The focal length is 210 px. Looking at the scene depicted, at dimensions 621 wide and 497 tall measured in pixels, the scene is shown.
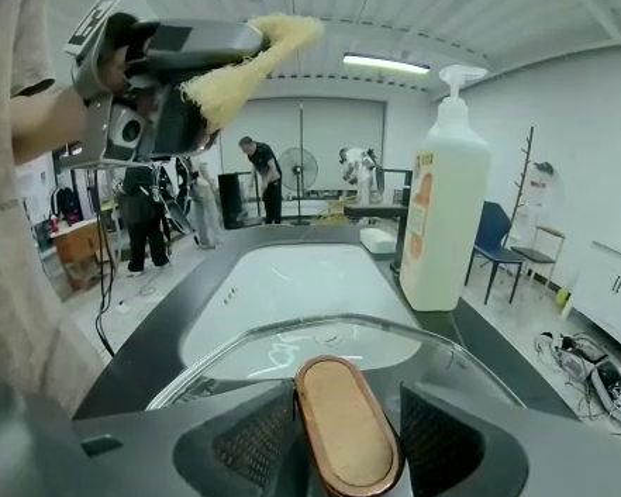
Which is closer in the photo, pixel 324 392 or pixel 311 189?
pixel 324 392

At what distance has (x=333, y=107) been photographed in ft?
13.836

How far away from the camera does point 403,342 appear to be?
20.0 cm

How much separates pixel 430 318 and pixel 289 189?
437.4 centimetres

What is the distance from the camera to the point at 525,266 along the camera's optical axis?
1731 mm

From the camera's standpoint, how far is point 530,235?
165.5 centimetres

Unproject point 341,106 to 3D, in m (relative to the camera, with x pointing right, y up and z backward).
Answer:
(0.558, 3.057, -4.198)

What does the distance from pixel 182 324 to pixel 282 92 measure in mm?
5001

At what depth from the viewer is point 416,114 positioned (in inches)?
154.98

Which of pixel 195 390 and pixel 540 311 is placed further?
pixel 540 311

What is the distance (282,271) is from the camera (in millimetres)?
449

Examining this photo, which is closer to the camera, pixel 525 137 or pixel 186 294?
pixel 186 294

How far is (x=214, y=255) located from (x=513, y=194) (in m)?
3.308

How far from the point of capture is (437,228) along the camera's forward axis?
21.4 cm

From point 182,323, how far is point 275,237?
1.388ft

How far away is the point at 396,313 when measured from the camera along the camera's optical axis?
0.878 ft

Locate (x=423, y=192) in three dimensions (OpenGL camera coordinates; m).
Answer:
(0.131, 0.071, -0.231)
